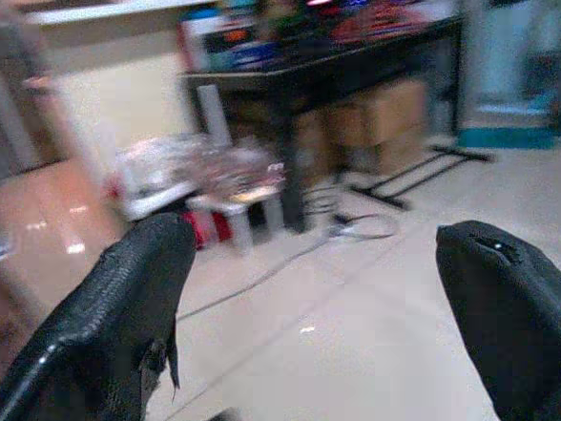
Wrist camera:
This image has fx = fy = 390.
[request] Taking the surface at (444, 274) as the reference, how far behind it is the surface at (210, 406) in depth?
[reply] 896 millimeters
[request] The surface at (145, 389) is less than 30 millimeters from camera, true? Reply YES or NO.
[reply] NO
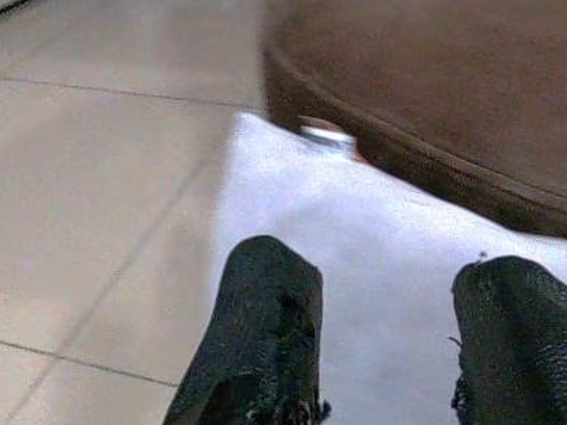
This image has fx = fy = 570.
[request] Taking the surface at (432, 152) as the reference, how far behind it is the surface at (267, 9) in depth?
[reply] 152 millimeters
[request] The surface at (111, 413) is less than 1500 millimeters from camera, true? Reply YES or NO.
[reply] YES
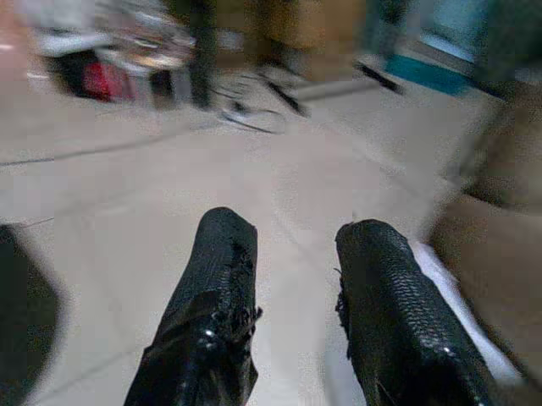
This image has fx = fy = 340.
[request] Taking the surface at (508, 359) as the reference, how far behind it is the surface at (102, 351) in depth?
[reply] 297 millimeters
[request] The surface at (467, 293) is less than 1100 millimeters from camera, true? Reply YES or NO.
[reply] YES
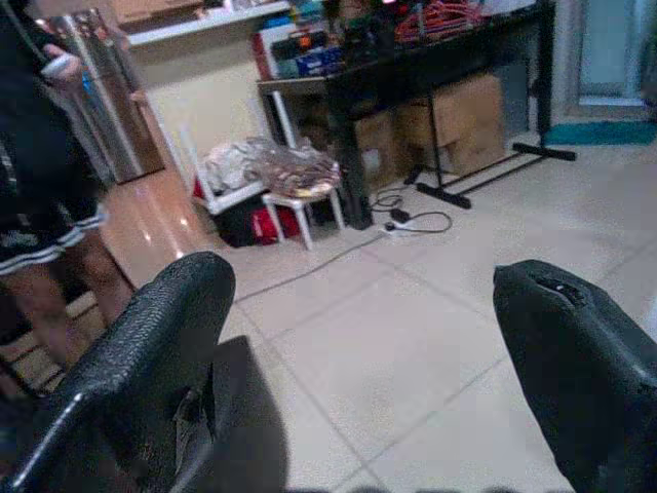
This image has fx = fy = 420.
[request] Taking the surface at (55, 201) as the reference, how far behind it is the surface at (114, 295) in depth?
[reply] 179 millimeters
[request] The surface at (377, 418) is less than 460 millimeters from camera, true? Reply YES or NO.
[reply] NO
